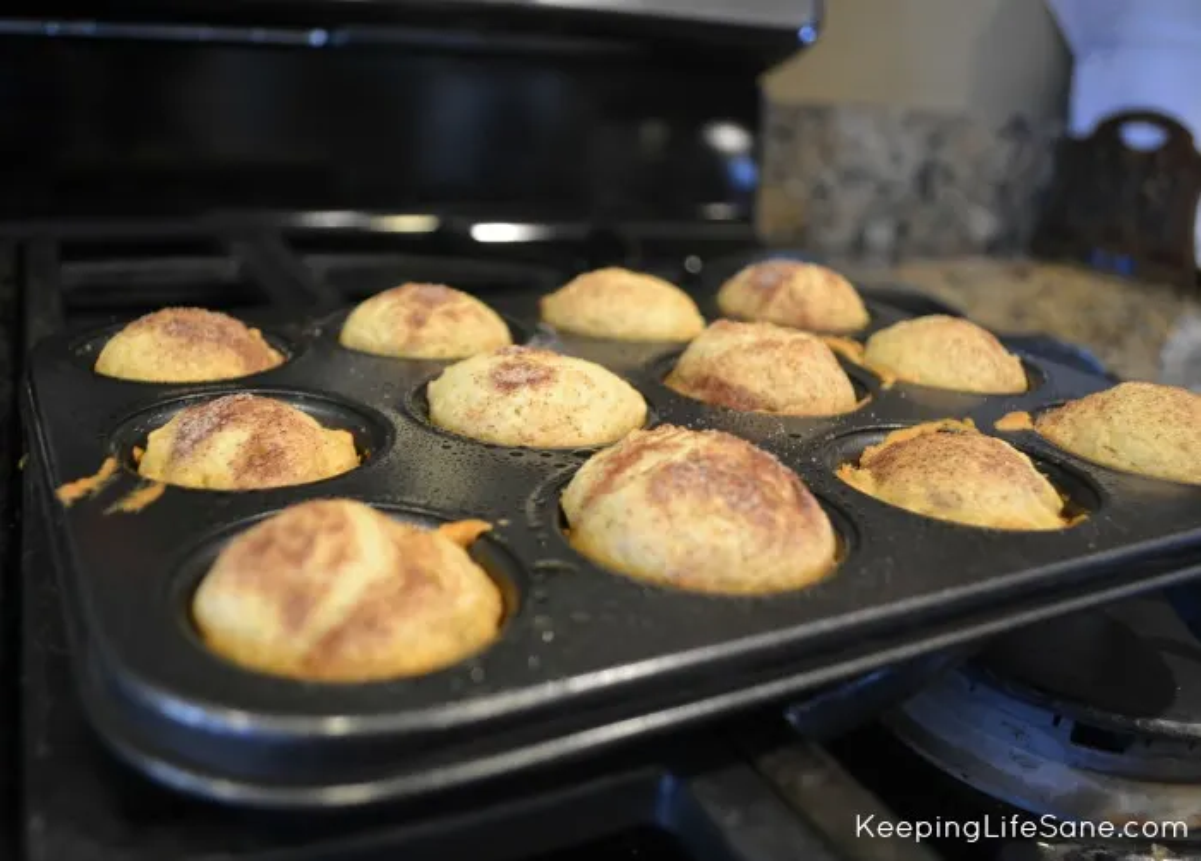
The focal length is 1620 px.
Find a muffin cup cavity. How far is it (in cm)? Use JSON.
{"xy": [222, 539], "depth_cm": 33.5}
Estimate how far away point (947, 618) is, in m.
0.329
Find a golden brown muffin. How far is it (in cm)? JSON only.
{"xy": [347, 596], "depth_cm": 30.5}
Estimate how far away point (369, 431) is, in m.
0.415
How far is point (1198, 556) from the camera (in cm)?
36.9
